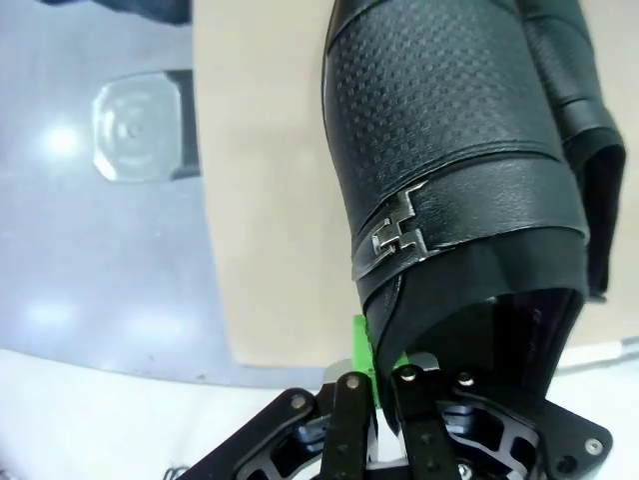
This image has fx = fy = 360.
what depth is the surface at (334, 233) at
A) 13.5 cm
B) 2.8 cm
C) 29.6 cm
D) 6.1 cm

C

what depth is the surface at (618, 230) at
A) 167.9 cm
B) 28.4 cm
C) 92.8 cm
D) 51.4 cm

B

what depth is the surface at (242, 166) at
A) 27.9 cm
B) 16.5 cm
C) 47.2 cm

A

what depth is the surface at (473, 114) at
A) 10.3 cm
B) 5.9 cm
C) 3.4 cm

A

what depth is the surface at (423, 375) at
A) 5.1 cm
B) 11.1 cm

B

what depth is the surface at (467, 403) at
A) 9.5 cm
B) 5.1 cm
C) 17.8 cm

A

